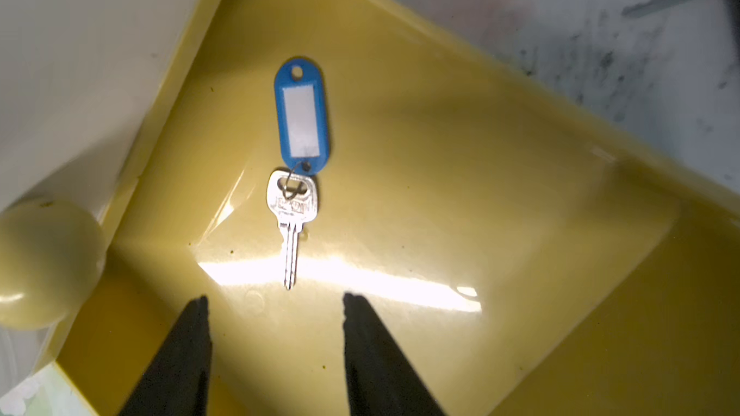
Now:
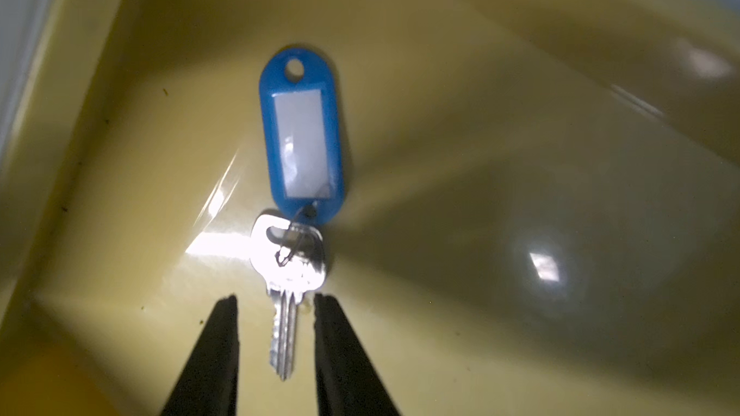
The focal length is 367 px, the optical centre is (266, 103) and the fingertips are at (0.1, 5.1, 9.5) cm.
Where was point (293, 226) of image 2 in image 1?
[295, 177]
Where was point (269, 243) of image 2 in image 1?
[279, 190]
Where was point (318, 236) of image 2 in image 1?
[311, 183]
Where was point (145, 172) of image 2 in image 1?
[196, 145]
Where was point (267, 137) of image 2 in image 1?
[278, 117]
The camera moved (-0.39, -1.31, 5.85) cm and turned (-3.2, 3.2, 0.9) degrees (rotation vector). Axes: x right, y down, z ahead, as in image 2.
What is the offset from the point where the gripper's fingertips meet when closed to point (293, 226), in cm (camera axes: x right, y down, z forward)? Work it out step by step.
Match in image 1: (295, 177)
Lens distortion: small
With the camera's turn undone = (295, 177) rotated by (3.2, -3.2, -0.9) degrees = (275, 155)
Parallax in y = 155 - 226 = -71 px
Pixels from centre = 155 - 103 = 52 px
Depth = (focal length · move down - pixels from centre · move ahead) / parallax = (367 · (-1.31) - 52 · 5.85) / (-71) = (-480.77 - 304.2) / (-71) = -784.97 / (-71) = 11.1 cm
Right of the camera ≈ 0.8 cm
Down from the camera ≈ 3.5 cm
Offset = (right, down, depth) - fingertips = (0.8, 3.5, 11.1) - (0.1, 5.1, 9.5) = (0.7, -1.6, 1.6) cm
Between the fingers? no
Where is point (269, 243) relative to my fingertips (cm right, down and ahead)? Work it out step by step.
Match in image 1: (279, 190)
Lens distortion: small
With the camera's turn undone = (279, 190) rotated by (3.2, -3.2, -0.9) degrees = (260, 169)
Parallax in y = 169 - 243 = -74 px
Pixels from centre = 169 - 103 = 66 px
Depth = (focal length · move down - pixels from centre · move ahead) / parallax = (367 · (-1.31) - 66 · 5.85) / (-74) = (-480.77 - 386.1) / (-74) = -866.87 / (-74) = 11.7 cm
Right of the camera ≈ 0.1 cm
Down from the camera ≈ 4.1 cm
Offset = (right, down, depth) - fingertips = (0.1, 4.1, 11.7) - (0.1, 5.1, 9.5) = (0.0, -1.0, 2.2) cm
Between the fingers? no
